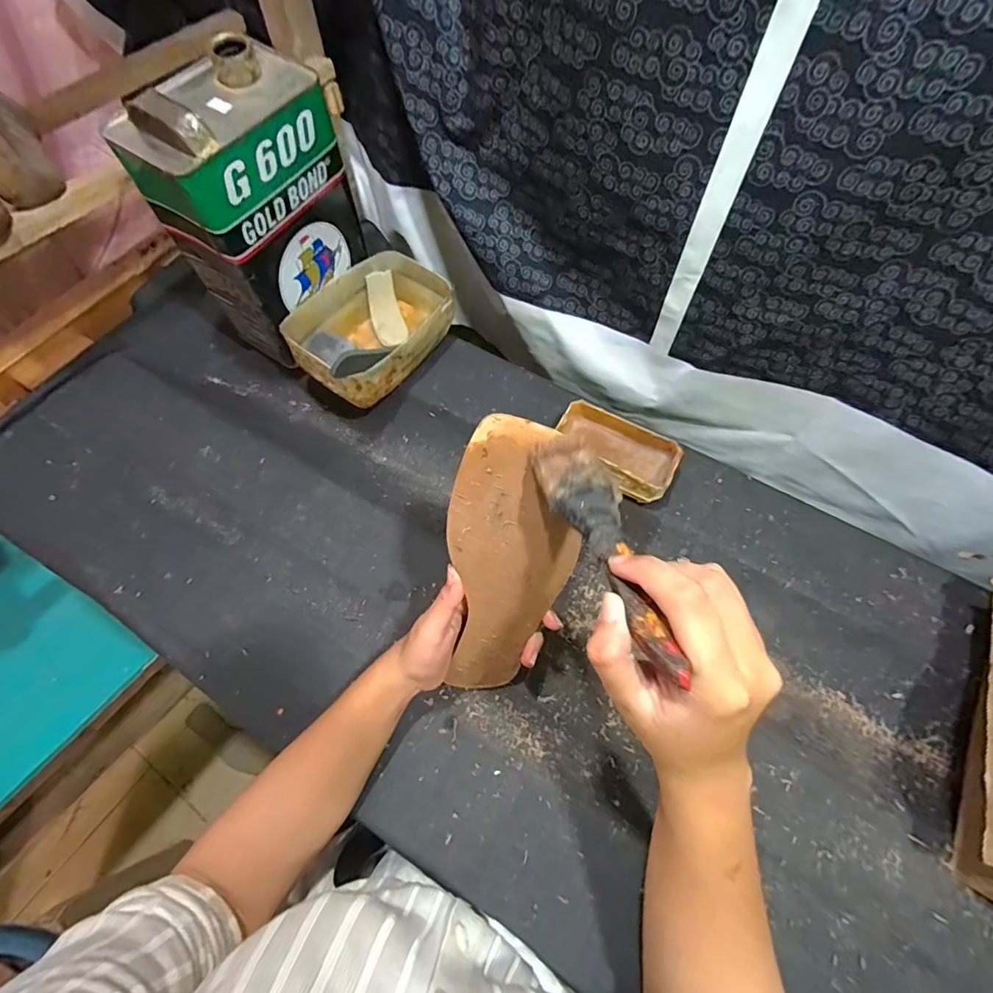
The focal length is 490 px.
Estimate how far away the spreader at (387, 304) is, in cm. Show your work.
Endpoints: (373, 271), (395, 347)
Actual size ≈ 9.8 cm
Size in the image = √((395 - 373)² + (347 - 271)²) = 79 px
Depth = focal length × actual size / size in the image = 490 × 9.8 / 79 = 60.8 cm
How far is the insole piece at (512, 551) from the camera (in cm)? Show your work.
Endpoints: (510, 414), (507, 684)
Actual size ≈ 19.4 cm
Size in the image = √((510 - 507)² + (684 - 414)²) = 270 px
Depth = focal length × actual size / size in the image = 490 × 19.4 / 270 = 35.2 cm
